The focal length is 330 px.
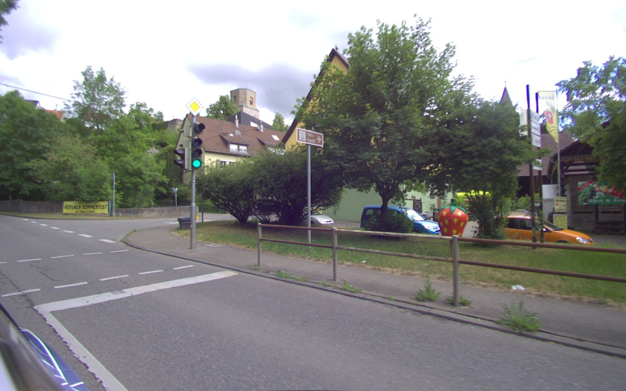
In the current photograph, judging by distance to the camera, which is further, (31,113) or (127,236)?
(31,113)

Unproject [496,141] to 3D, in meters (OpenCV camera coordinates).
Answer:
(4.67, -1.27, 8.05)

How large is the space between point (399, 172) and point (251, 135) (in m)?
47.0

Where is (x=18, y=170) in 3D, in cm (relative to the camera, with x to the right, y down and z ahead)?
(-2815, -228, 3161)

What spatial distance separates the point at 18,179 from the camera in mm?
32157

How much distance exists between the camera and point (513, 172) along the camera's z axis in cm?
875

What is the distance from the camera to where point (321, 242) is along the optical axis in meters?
10.8

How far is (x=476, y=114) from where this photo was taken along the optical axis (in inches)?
359

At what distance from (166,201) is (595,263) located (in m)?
46.7

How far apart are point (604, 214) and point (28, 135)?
47.5 m

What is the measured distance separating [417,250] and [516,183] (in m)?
3.20

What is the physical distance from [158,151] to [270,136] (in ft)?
82.6

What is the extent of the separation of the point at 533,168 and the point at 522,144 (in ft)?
3.29

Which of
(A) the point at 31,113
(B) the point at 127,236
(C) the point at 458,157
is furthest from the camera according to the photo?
(A) the point at 31,113

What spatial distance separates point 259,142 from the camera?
174 ft

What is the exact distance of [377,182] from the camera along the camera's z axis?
32.9 ft

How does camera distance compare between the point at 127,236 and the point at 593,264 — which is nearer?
the point at 593,264

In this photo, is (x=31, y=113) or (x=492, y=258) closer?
(x=492, y=258)

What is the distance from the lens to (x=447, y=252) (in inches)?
334

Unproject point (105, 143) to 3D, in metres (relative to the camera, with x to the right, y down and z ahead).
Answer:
(-22.13, -5.45, 35.53)

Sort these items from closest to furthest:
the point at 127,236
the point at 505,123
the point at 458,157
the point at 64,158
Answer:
the point at 505,123
the point at 458,157
the point at 127,236
the point at 64,158

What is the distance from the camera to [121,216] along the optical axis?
92.5ft

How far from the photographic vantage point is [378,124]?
976cm
